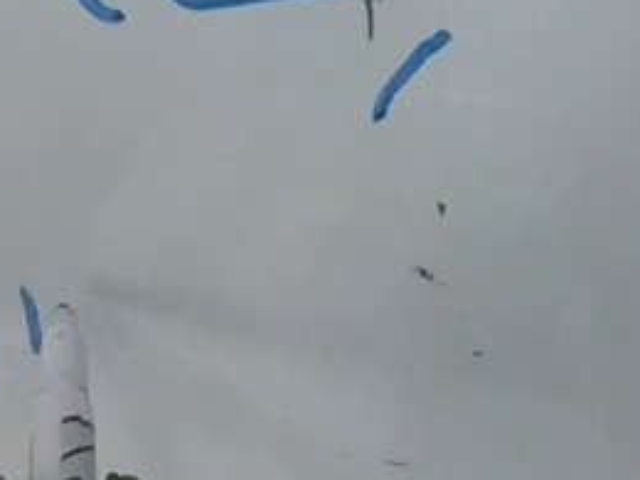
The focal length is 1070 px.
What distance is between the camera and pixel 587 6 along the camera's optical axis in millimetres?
176

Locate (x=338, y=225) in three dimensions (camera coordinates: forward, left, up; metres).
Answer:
(0.200, -0.002, 0.002)

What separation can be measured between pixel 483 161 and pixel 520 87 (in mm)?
14

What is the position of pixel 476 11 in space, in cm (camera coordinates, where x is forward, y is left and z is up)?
(17.8, -2.3, 3.5)

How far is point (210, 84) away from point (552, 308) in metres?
0.075

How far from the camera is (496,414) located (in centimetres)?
22.0

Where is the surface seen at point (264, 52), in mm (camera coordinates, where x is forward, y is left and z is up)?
(183, 10, 31)

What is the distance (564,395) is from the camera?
0.216 metres

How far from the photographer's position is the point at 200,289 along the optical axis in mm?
210

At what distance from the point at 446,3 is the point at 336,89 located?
0.022 metres

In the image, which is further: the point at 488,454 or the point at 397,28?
the point at 488,454

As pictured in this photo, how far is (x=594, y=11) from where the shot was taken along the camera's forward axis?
0.580 ft

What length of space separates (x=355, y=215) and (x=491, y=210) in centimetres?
2.3

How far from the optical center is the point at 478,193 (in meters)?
0.195

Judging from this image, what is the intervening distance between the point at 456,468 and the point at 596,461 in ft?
0.088

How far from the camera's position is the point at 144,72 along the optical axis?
0.610ft

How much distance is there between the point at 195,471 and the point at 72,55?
0.099m

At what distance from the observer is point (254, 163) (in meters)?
0.195

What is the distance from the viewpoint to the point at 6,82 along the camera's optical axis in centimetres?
18.8
